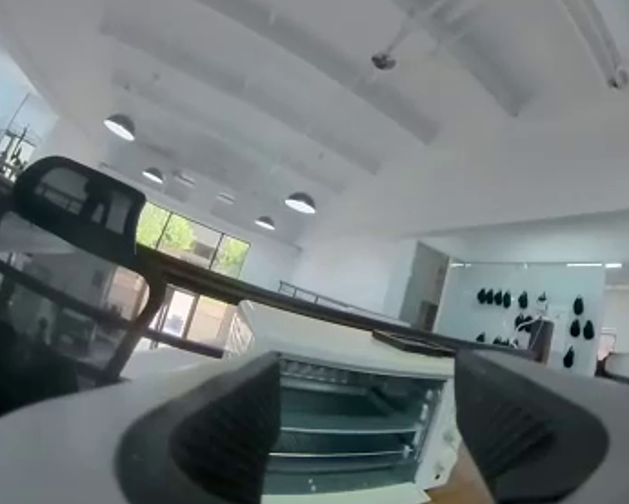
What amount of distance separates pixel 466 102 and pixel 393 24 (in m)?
1.413

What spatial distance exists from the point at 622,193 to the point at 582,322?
249.5 cm

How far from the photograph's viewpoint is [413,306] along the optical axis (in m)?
4.422

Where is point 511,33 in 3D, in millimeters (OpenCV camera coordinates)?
(1822, -2121, 1712)

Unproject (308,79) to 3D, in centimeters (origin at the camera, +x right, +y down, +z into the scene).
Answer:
(-17.5, -253.1, 361.3)

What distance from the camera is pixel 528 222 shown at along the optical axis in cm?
212.5

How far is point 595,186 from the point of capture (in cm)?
151.1

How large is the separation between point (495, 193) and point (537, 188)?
50.4 centimetres

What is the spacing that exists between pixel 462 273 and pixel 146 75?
723.5 cm

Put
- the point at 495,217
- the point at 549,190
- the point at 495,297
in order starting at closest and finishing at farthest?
1. the point at 549,190
2. the point at 495,217
3. the point at 495,297

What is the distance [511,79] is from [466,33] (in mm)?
781

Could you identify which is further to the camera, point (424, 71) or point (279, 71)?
point (279, 71)

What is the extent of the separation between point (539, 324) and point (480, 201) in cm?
152.9

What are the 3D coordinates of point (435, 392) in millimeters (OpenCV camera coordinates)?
(211, 263, 446)

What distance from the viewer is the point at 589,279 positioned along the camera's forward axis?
278.1cm

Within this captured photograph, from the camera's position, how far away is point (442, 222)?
3.176 m

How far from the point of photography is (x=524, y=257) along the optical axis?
12.169ft

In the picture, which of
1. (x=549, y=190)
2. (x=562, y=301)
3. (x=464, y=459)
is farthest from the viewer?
(x=562, y=301)

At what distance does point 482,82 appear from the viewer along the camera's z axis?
7.406ft

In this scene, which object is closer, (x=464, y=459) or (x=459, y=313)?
(x=464, y=459)

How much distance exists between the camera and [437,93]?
2.982 metres

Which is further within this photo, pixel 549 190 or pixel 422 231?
pixel 422 231

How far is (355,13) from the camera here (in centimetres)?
234.7
